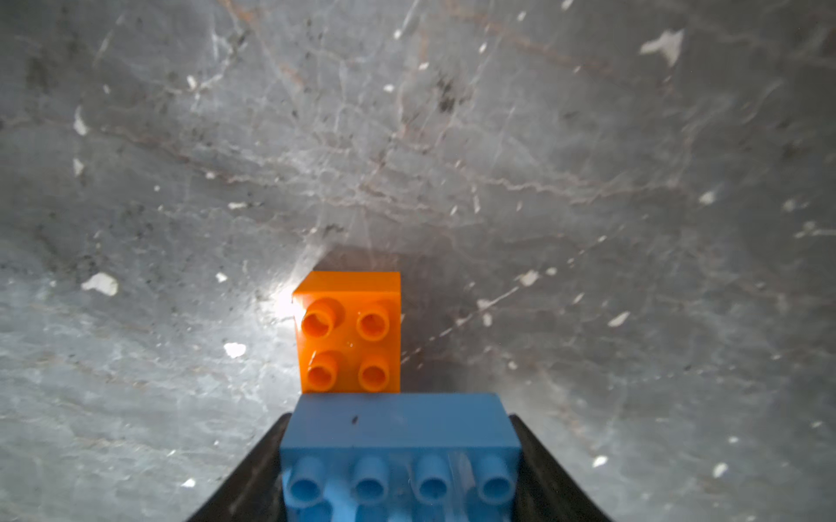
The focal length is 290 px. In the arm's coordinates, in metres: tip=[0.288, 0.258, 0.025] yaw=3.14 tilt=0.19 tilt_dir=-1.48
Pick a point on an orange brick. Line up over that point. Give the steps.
Orange brick: at (346, 305)
Going straight down, the gripper lands at: (405, 428)
Error right in the image ≈ -0.017 m
Error up in the image ≈ 0.040 m
Image right, in the arm's axes = (cos(yaw), sin(yaw)) = (cos(3.14), sin(3.14)) = (-1.000, 0.002)
Image up, in the arm's axes = (-sin(yaw), cos(yaw)) = (-0.002, -1.000)
Move = error right × image right + error up × image up = -0.017 × (-1.000, 0.002) + 0.040 × (-0.002, -1.000) = (0.017, -0.040) m
Goal = tip + move = (0.288, 0.258) + (0.017, -0.040) = (0.305, 0.218) m
Distance to move = √(0.017² + (-0.040)²) = 0.043 m
Already lined up (within 0.02 m)? 0.043 ≥ 0.02, so no
